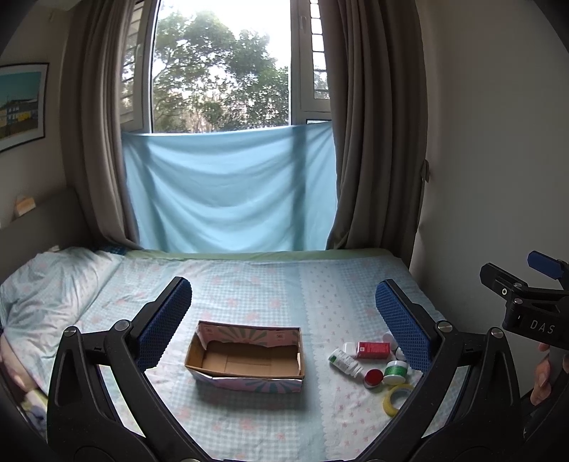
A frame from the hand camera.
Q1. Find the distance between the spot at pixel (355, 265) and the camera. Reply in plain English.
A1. Looks like 976 mm.

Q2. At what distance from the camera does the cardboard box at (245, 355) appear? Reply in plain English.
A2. 571 mm from the camera.

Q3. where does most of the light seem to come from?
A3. daylight from the window

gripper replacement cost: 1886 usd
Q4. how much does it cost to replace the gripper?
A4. 1886 usd

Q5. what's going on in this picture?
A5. a gripper is pointed at a bed with an open box and a few small items on it, in front of a tall window with curtains and a blue cloth across its lower part.

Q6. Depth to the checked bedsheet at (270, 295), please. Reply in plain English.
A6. Estimated at 823 mm.

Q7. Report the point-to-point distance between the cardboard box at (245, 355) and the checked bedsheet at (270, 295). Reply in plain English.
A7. I get 286 mm.

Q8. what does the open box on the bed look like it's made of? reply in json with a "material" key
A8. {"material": "cardboard"}

